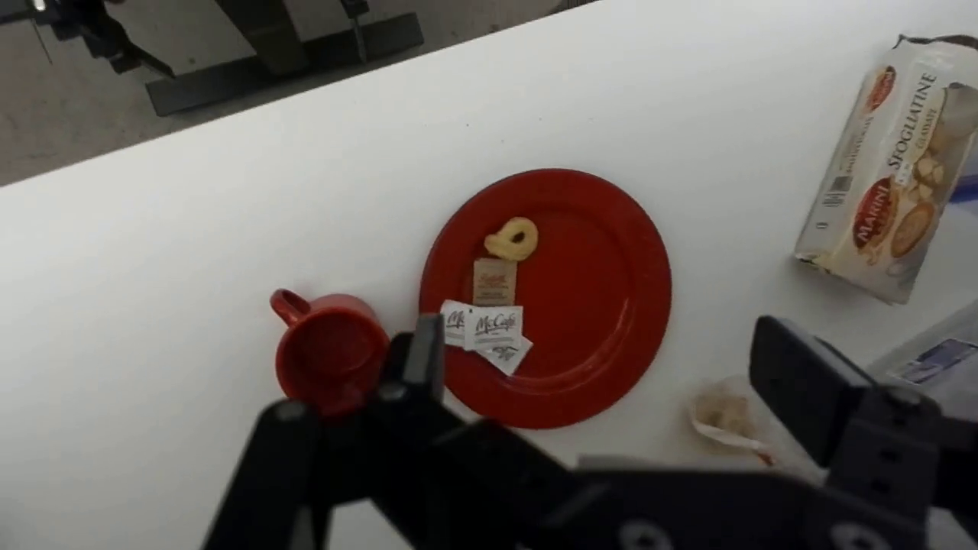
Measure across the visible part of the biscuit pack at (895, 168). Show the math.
True size ≈ 25.5 cm
Opposite edges: (847, 281), (952, 34)
Size in pixels = √((952 - 847)² + (281 - 34)²) = 268 px
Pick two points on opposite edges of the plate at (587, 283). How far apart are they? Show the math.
True size ≈ 25.6 cm
Opposite edges: (504, 178), (593, 415)
Size in pixels = √((593 - 504)² + (415 - 178)²) = 253 px
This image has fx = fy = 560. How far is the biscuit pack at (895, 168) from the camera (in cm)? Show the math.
Depth = focal length × true size / size in pixels = 560 × 25.5 / 268 = 53.3 cm
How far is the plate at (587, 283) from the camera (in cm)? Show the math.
Depth = focal length × true size / size in pixels = 560 × 25.6 / 253 = 56.7 cm
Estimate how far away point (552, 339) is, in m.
0.574
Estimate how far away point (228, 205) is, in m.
0.491
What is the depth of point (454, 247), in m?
0.523
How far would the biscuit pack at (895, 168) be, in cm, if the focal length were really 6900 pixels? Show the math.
Depth = focal length × true size / size in pixels = 6900 × 25.5 / 268 = 656.5 cm
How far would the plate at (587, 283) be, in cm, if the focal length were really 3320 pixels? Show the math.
Depth = focal length × true size / size in pixels = 3320 × 25.6 / 253 = 335.9 cm
